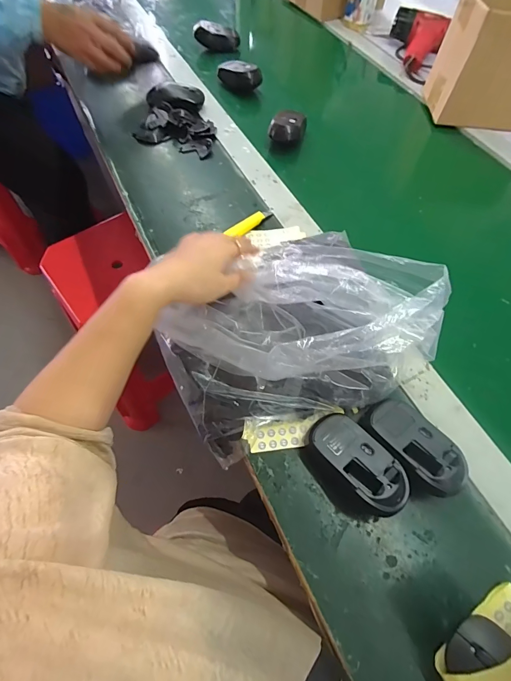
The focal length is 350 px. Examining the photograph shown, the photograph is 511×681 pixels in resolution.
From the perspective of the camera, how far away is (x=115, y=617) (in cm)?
18.3

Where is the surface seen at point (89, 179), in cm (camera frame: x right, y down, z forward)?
(-50.0, -48.4, 104.0)

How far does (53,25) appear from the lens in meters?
0.59

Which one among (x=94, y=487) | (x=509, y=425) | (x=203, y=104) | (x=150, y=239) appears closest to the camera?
(x=94, y=487)

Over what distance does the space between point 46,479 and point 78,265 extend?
0.75 meters

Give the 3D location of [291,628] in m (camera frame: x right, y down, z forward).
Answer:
(0.026, 0.215, 0.257)

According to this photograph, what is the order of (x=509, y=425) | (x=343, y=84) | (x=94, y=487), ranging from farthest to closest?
(x=509, y=425) → (x=343, y=84) → (x=94, y=487)

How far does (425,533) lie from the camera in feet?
1.08

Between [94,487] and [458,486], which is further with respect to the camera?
[458,486]

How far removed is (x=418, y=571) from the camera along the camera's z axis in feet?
1.03

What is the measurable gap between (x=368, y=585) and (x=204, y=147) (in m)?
0.66

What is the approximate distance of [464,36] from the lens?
22.87 inches

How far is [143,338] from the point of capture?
0.33m

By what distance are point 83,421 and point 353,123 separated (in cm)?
116.7

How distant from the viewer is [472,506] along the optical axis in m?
0.34

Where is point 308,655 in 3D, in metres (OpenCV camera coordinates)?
(0.038, 0.222, 0.244)

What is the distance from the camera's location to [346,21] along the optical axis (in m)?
0.86

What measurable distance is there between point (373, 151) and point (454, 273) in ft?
1.58

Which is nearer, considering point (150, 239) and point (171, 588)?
point (171, 588)

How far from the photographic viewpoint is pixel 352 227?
1323 millimetres

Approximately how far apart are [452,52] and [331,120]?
0.53 metres

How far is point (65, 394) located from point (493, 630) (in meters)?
0.40

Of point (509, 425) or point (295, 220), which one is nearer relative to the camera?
point (295, 220)
